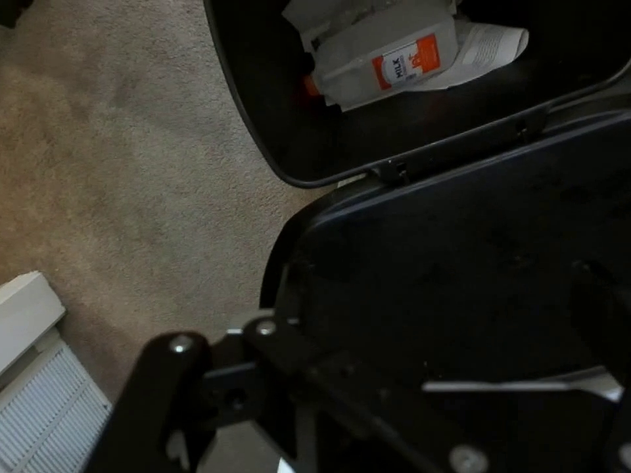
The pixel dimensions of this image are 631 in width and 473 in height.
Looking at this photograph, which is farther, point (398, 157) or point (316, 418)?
point (398, 157)

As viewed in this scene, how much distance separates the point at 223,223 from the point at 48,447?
696 mm

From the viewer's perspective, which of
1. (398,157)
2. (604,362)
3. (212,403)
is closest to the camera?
(212,403)

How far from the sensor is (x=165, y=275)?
1.235 m

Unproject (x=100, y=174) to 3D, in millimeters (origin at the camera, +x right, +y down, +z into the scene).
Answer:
(-490, -143, 1150)

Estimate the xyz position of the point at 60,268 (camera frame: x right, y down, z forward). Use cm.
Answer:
(-64.0, 8.0, 127.1)

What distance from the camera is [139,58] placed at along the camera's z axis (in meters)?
1.034

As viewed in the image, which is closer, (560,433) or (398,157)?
(560,433)

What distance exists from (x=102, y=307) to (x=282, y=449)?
4.336 feet

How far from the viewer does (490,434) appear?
0.260 ft

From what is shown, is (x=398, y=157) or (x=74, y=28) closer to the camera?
(x=398, y=157)

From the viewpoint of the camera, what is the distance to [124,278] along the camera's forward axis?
1255 millimetres

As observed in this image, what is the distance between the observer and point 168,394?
3.68 inches

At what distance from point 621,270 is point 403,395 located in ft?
1.049

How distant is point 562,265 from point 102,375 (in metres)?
1.350

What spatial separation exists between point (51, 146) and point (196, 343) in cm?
119.6

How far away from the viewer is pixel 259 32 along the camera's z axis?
1.731ft

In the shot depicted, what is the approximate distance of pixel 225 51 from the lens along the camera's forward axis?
0.451 m

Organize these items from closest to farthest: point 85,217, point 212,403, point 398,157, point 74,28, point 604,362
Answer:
point 212,403, point 604,362, point 398,157, point 74,28, point 85,217

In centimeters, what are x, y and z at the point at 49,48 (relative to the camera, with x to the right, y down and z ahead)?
(-55.0, -39.1, 105.1)

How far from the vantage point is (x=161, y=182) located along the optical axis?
3.729 ft

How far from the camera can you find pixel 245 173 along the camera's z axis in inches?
43.45
